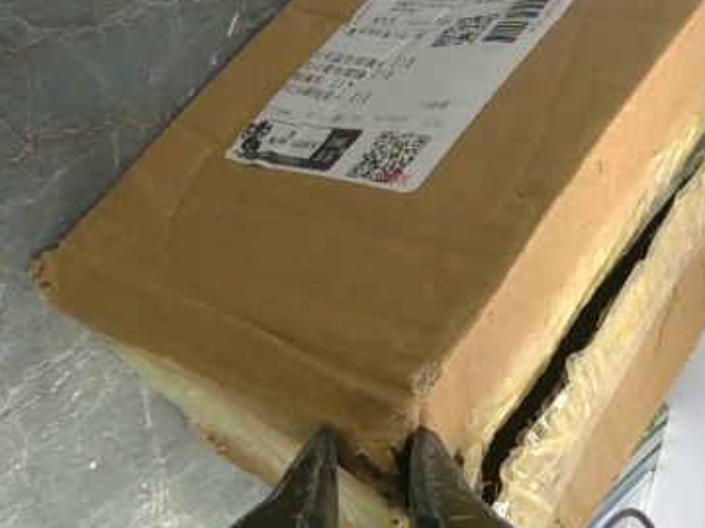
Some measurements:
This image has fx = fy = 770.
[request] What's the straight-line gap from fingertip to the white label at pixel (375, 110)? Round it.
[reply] The white label at pixel (375, 110) is 0.09 meters away.
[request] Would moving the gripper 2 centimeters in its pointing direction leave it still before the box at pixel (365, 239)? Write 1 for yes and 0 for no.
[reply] 1
